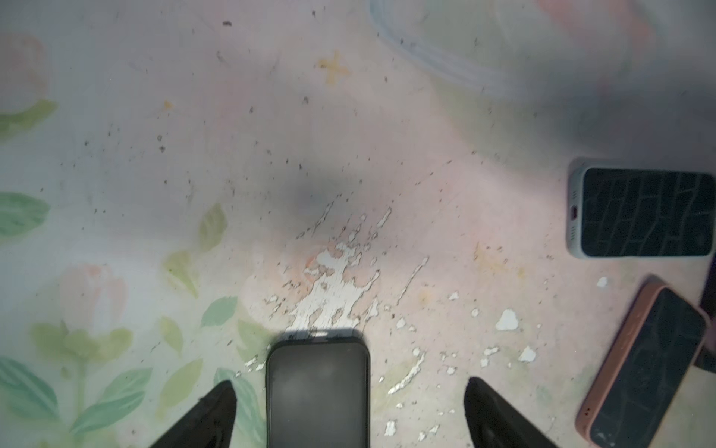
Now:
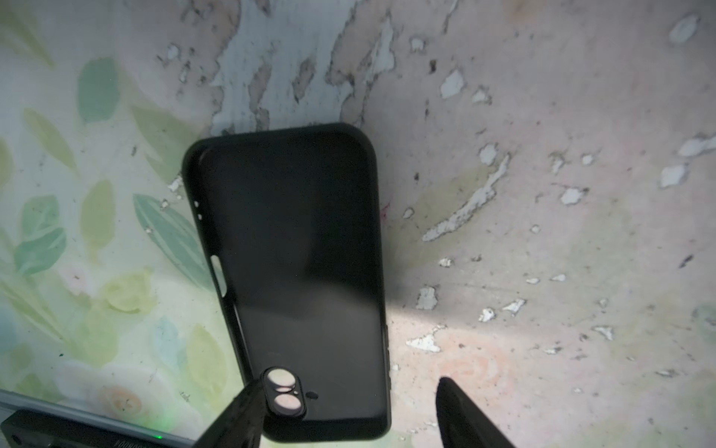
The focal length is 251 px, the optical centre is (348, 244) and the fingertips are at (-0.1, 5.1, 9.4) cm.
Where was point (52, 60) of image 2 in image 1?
[198, 294]
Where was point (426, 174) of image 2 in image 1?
[390, 359]
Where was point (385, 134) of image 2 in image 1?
[372, 341]
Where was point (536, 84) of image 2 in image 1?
[432, 326]
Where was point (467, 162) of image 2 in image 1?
[408, 355]
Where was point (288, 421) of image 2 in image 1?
out of view
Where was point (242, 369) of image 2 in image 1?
out of view
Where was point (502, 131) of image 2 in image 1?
[421, 342]
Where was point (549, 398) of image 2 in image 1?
out of view
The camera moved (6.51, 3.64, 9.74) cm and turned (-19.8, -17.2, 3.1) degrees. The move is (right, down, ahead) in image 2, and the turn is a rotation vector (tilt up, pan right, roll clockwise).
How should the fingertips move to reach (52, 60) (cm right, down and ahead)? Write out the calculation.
Match in image 1: (198, 294)
Lens distortion: small
With the camera's turn undone = (198, 294) rotated by (19.8, 17.2, -3.1) degrees = (289, 210)
Shift in x = 289 − 52 = 237 px
Pixels from centre = 289 − 348 = -59 px
Depth = (focal length × move right − pixels from centre × move ahead) ÷ shift = (251 × 6.51 − (-59) × 9.74) ÷ 237 = (1634.01 − (-574.66)) ÷ 237 = 2208.67 ÷ 237 = 9.3 cm
Right of the camera ≈ -10.9 cm
Down from the camera ≈ -6.4 cm
Offset = (right, down, depth) − fingertips = (-10.9, -6.4, 9.3) − (-0.1, 5.1, 9.4) = (-10.8, -11.5, -0.1) cm
Would closing now pinch that exact spot? no
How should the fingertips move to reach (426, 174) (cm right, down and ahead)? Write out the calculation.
Match in image 1: (390, 359)
Lens distortion: small, but non-square pixels can throw off triangulation
Depth by eye ≈ 9.5 cm
Right of the camera ≈ 3.0 cm
Down from the camera ≈ -2.5 cm
Offset = (right, down, depth) − fingertips = (3.0, -2.5, 9.5) − (-0.1, 5.1, 9.4) = (3.1, -7.6, 0.1) cm
Would closing now pinch that exact spot? no
